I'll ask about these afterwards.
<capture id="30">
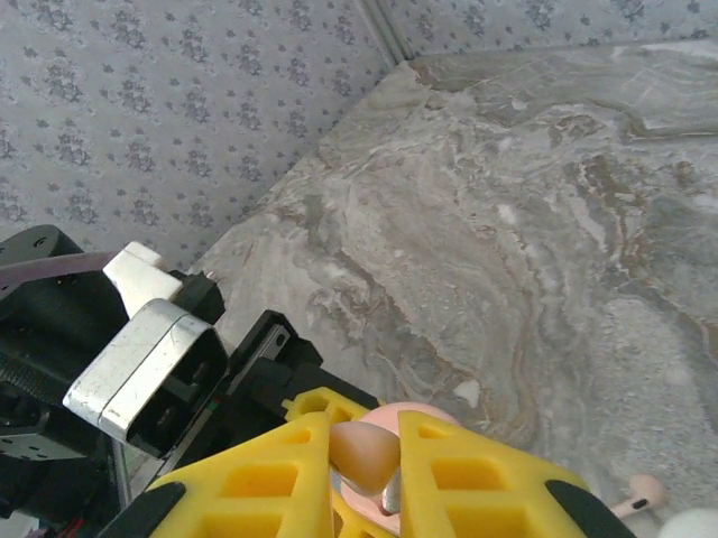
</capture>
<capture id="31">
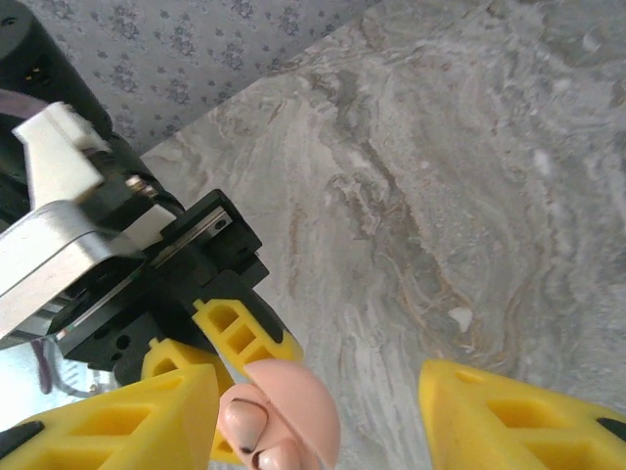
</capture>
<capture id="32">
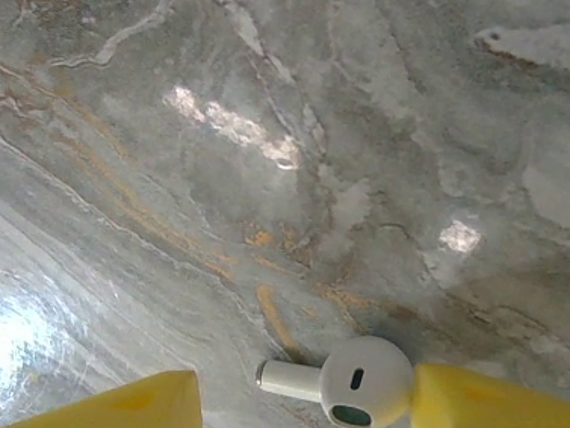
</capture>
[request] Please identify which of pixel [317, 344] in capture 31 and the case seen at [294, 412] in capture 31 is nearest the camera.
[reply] the case seen at [294, 412] in capture 31
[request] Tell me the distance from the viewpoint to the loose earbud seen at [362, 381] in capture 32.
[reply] 9.8 centimetres
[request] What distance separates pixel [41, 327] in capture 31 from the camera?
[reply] 12.2 centimetres
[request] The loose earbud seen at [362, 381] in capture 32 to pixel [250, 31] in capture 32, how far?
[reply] 5.8 centimetres
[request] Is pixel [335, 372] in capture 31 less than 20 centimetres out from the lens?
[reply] nope
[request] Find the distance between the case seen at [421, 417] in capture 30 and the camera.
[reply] 8.7 centimetres
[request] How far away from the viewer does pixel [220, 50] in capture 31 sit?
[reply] 65.2 centimetres
